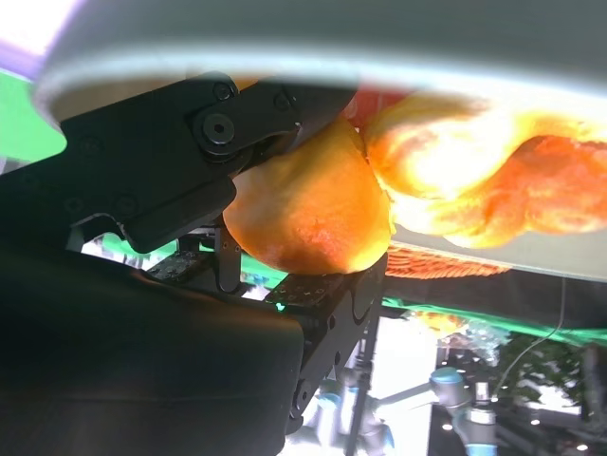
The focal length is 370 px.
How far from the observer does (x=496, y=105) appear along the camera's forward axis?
8.7cm

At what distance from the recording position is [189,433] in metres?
0.060

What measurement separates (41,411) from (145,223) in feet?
0.113

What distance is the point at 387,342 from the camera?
5.855ft

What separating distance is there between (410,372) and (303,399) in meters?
1.908

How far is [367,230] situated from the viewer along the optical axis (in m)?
0.114

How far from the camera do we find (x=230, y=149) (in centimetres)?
8.0

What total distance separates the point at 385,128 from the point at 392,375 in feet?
6.202

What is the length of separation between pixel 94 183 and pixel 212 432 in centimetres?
4.9

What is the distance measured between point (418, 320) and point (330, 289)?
95.3cm

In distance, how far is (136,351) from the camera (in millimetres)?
54

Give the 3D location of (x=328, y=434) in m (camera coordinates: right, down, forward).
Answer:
(0.090, 0.909, 1.605)

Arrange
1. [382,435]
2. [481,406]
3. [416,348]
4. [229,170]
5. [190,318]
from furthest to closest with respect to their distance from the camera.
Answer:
[416,348] → [382,435] → [481,406] → [229,170] → [190,318]

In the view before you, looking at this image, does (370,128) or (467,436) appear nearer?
(370,128)

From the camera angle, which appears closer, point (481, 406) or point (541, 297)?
point (541, 297)

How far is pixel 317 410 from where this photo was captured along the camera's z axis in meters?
1.625

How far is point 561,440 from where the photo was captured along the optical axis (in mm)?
4497

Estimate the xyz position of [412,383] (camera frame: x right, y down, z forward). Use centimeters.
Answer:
(50.9, 76.3, 179.4)

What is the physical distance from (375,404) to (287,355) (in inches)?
67.59

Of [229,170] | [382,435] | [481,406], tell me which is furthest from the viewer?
[382,435]

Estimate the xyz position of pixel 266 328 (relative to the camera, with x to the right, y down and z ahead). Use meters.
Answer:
(-0.008, 0.020, 0.072)

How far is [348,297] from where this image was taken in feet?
0.358

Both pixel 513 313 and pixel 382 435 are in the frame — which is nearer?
pixel 513 313
